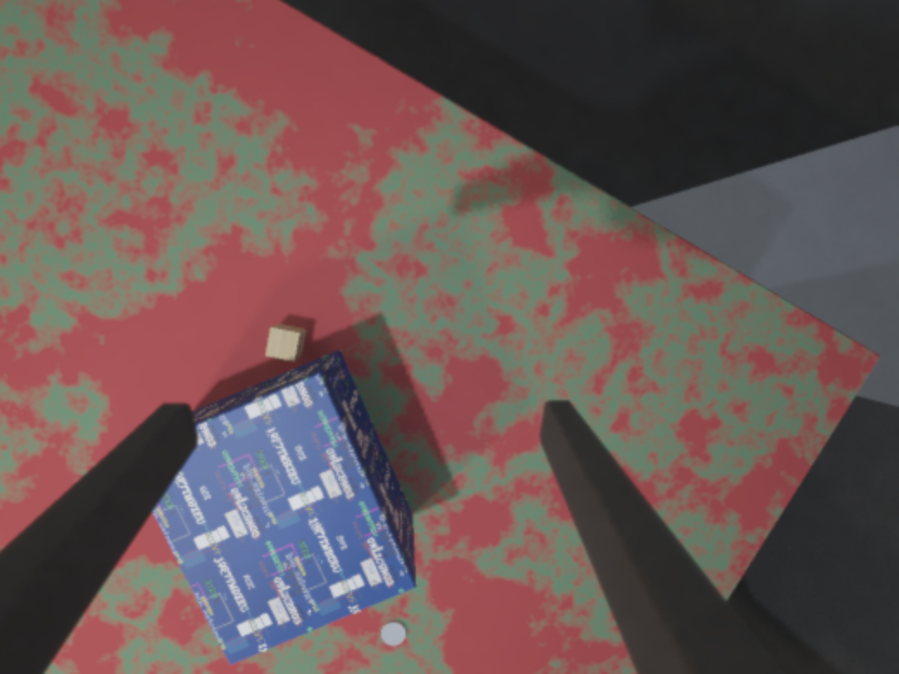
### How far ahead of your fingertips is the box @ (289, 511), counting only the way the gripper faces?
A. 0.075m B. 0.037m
A.

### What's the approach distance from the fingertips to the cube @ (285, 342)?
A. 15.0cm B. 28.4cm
A.

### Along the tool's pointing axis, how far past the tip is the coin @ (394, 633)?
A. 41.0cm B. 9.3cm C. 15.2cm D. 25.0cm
B.

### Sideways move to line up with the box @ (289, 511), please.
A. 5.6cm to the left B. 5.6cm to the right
A.

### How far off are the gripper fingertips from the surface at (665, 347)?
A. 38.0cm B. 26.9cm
B.

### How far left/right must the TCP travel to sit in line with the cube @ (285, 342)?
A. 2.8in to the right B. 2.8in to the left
B.

